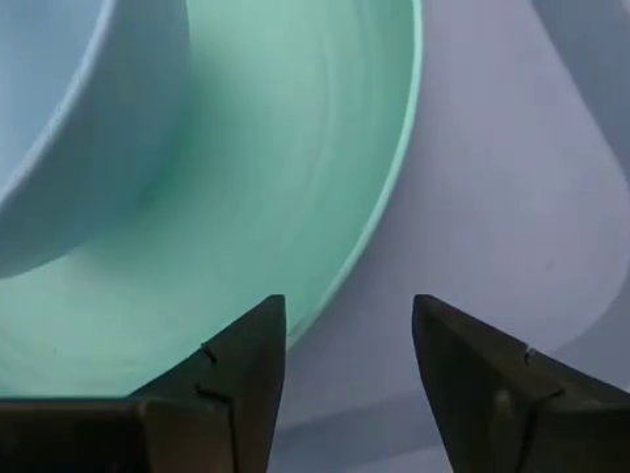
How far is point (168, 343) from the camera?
0.516 ft

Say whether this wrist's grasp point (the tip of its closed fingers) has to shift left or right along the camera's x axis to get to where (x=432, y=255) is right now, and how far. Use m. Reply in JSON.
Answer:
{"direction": "right", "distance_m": 0.032}

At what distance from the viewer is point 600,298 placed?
130 mm

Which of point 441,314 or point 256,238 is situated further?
point 256,238

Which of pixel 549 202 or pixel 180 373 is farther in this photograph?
pixel 549 202

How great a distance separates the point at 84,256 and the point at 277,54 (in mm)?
111

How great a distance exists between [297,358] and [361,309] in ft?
0.095

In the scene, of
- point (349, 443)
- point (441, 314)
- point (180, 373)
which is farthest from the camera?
point (349, 443)

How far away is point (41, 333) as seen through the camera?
165mm

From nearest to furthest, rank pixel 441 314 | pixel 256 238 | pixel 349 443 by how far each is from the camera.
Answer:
pixel 441 314
pixel 349 443
pixel 256 238

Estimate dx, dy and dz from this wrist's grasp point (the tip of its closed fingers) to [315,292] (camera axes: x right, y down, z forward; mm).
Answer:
(-8, -1, 30)

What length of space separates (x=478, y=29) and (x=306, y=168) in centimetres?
8.2

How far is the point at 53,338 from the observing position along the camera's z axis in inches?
6.49

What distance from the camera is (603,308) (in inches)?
5.07

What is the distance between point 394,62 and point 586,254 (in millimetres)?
88

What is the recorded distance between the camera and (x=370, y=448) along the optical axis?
0.134 metres

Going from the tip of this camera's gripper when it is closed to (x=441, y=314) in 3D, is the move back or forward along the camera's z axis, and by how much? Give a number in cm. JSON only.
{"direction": "back", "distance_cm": 2.0}

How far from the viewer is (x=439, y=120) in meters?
0.156

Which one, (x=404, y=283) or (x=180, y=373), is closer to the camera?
(x=180, y=373)

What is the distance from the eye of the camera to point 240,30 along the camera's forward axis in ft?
0.563

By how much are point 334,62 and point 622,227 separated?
0.110m

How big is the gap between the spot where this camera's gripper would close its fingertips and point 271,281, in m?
0.048

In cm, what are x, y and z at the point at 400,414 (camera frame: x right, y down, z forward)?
(2.7, 5.7, 13.5)

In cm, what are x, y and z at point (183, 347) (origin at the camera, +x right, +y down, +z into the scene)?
(-4.9, 4.1, 15.5)

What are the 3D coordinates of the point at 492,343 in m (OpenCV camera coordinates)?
(0.031, 0.019, 0.074)

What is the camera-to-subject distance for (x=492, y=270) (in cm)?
14.2
